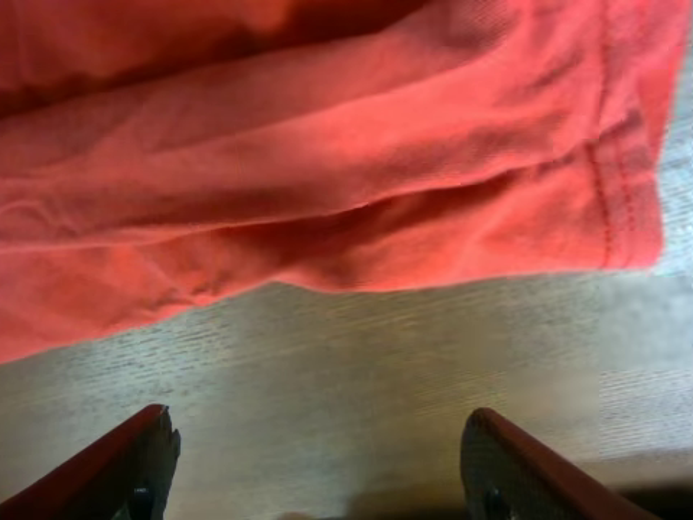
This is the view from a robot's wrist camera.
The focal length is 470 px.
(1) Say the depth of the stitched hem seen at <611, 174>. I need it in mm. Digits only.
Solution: 133
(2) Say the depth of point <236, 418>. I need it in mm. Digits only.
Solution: 221
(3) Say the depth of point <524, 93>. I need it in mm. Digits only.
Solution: 120
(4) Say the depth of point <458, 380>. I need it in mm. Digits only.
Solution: 195
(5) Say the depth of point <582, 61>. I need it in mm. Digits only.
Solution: 116
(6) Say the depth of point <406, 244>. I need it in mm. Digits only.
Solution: 140
